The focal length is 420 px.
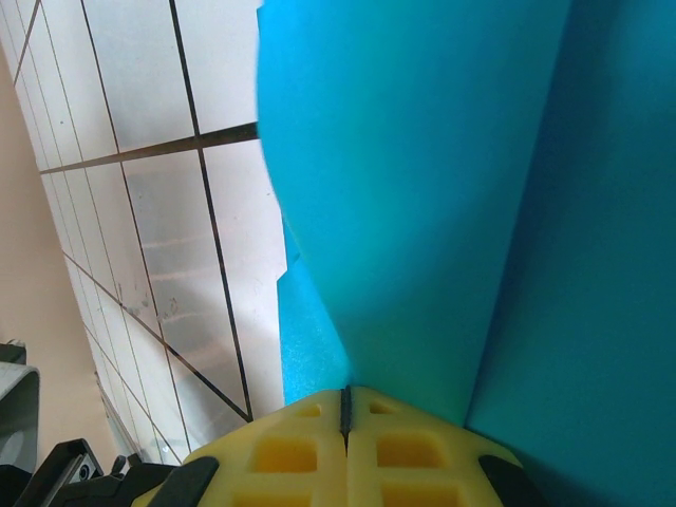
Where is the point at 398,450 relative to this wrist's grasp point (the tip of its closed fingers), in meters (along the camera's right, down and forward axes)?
(0.009, -0.001, -0.021)

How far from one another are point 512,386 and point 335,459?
1.15 inches

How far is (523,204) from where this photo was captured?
0.179 feet

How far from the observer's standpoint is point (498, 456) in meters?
0.063

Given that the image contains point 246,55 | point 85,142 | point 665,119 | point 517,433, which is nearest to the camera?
point 665,119

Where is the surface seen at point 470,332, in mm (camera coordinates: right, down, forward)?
(21, 12, 66)

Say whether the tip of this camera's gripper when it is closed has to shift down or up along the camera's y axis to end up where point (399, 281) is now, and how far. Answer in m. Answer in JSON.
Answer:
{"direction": "up", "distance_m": 0.030}

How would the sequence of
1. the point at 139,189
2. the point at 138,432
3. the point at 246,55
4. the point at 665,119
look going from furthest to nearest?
the point at 138,432 → the point at 139,189 → the point at 246,55 → the point at 665,119

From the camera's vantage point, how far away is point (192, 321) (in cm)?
17.9

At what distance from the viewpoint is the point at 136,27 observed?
0.467 ft

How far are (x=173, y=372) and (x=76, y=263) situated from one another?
29.9 cm

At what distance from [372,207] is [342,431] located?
39mm

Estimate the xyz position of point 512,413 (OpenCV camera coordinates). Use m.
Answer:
(0.027, 0.024, 0.064)

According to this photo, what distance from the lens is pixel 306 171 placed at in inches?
3.34

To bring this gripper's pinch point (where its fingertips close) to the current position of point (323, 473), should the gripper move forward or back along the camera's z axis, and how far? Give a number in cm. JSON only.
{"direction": "back", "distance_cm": 3.3}

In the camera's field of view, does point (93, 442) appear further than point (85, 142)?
Yes

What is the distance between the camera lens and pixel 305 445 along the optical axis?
0.071 meters

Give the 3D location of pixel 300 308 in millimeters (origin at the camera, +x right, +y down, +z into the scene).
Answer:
(-9, 12, 100)

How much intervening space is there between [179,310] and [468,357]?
15.4 cm

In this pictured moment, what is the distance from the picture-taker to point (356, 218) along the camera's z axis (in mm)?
76

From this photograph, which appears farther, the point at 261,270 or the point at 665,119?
the point at 261,270

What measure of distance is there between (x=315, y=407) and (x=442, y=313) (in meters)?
0.032

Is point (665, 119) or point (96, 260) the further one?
point (96, 260)

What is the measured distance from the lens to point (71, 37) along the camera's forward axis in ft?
0.710

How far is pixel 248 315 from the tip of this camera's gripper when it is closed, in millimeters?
51

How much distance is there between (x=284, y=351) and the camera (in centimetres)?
11.1

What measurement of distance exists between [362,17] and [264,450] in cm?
7.2
